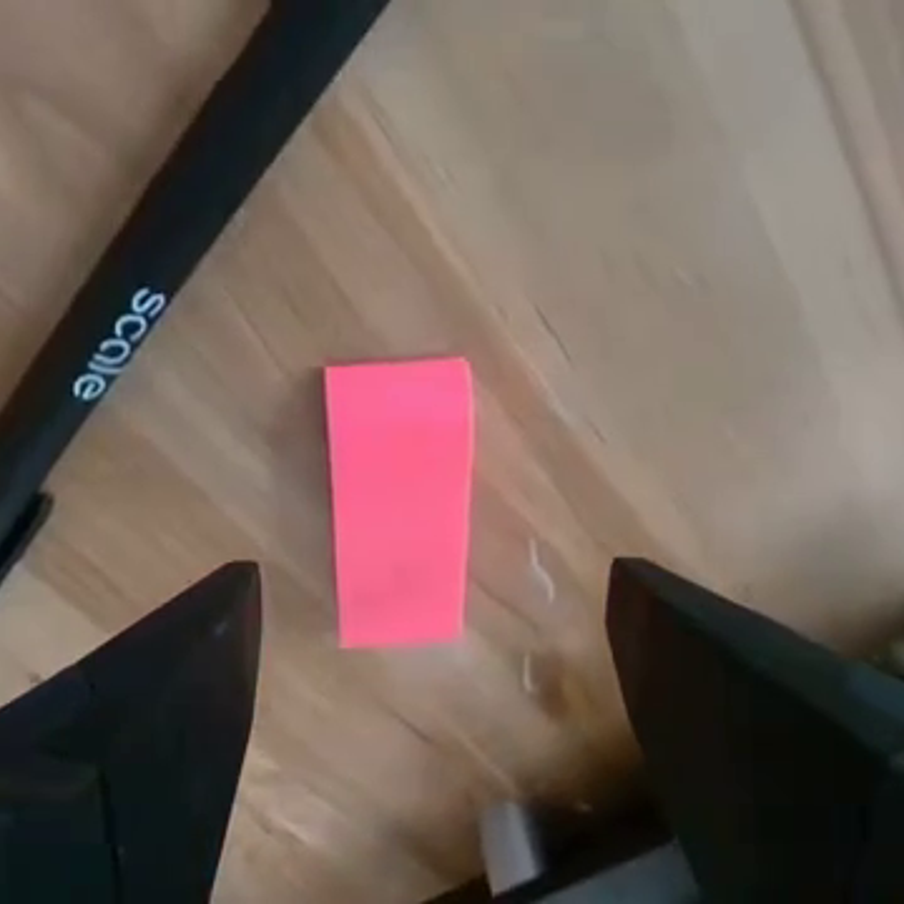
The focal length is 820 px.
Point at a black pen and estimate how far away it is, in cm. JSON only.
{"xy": [114, 312], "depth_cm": 10.1}
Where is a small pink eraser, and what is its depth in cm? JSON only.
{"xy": [398, 403], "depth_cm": 11.9}
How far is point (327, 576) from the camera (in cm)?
14.0
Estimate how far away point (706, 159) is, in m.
0.107
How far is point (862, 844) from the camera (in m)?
0.060
